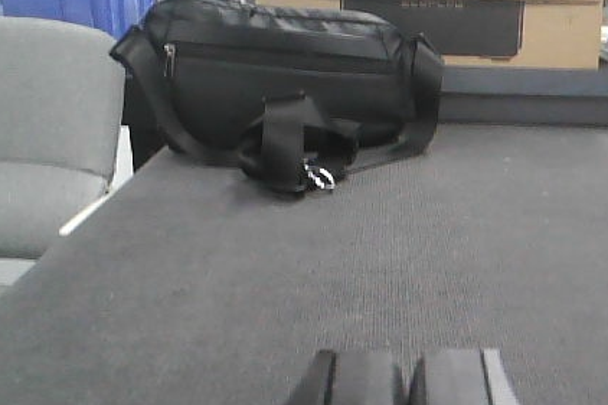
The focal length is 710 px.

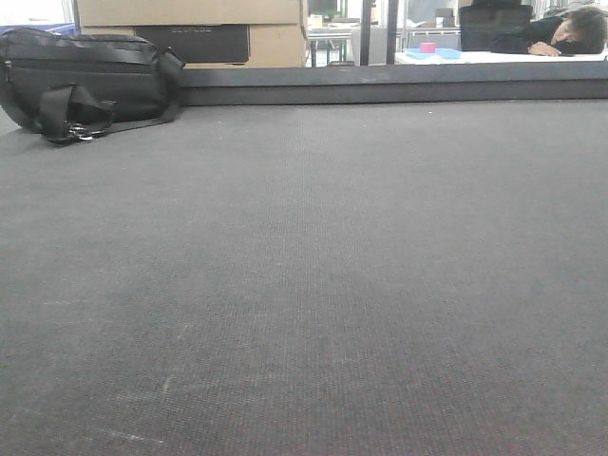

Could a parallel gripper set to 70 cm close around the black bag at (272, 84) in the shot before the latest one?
yep
